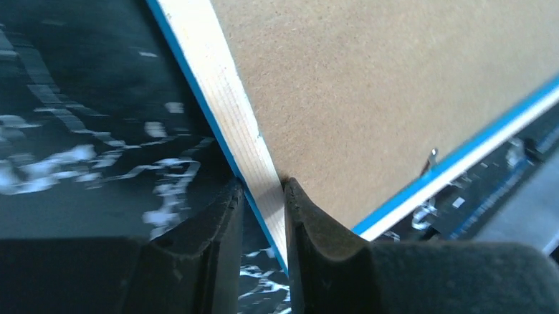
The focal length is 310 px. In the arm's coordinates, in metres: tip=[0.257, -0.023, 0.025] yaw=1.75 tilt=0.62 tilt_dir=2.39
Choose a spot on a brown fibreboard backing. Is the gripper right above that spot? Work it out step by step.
Brown fibreboard backing: pixel (388, 56)
Where the gripper would land: (263, 181)
Gap right in the picture ≈ 0.070 m
Gap up in the picture ≈ 0.052 m
Picture right, in the arm's axes = (cos(yaw), sin(yaw)) = (cos(1.75), sin(1.75)) = (-0.178, 0.984)
Picture up, in the arm's axes = (-sin(yaw), cos(yaw)) = (-0.984, -0.178)
Move = gap right · picture right + gap up · picture up = 0.070 · (-0.178, 0.984) + 0.052 · (-0.984, -0.178) = (-0.064, 0.060) m
Goal = tip + move = (0.257, -0.023) + (-0.064, 0.060) = (0.193, 0.037) m
Distance to move = √((-0.064)² + 0.060²) = 0.088 m
Lined up (within 0.02 m)? 0.088 ≥ 0.02, so no
